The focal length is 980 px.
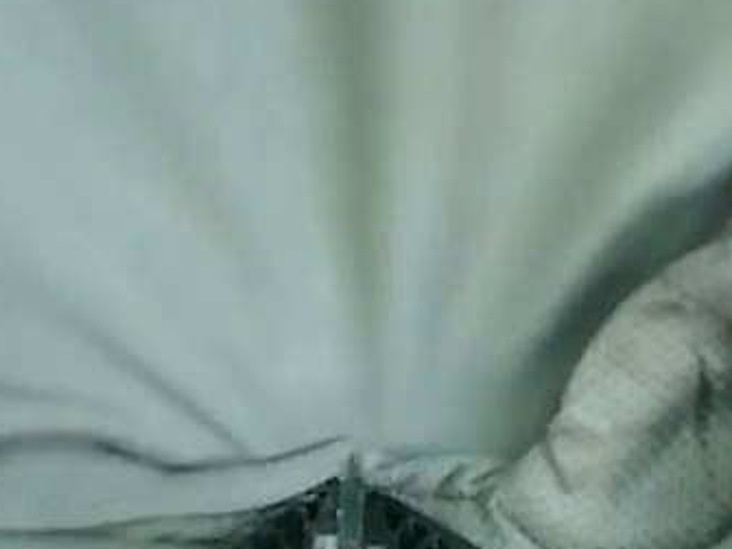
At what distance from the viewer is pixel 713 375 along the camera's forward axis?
112 millimetres

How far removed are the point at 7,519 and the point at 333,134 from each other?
6.3 cm

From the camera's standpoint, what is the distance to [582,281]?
0.12 m

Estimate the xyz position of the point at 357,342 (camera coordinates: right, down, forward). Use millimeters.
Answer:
(-1, 8, 122)

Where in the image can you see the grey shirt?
(366, 134)

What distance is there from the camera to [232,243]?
117 millimetres

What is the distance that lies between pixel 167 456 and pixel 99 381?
0.041 feet

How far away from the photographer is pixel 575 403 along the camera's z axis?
117mm

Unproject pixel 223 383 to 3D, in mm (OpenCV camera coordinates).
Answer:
(-18, 14, 123)

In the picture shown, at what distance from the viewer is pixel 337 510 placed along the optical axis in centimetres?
12.2

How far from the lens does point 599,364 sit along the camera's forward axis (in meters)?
0.12

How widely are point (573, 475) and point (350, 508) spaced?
0.03m

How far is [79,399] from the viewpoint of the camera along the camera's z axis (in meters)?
0.12

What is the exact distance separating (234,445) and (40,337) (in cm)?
2.6

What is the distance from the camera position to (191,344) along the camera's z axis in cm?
12.1
